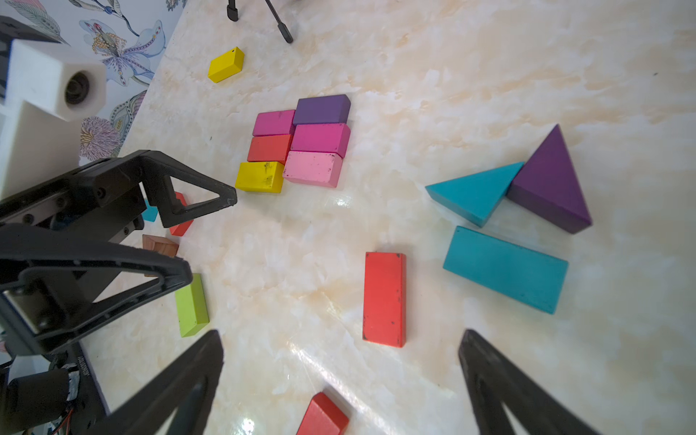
Estimate the distance between the fingertips and the purple triangle at (549,184). Use cm. Number only. 14.1
For alignment with the teal brick at (505,269), what lateral step should the arm take in cm? right 10.1
Does the TCP fall short of the teal brick at (505,269) after 2.6 cm along its heading? Answer yes or no. yes
fingertips to the teal triangle at (474,192) under 20 cm? Answer yes or no. yes
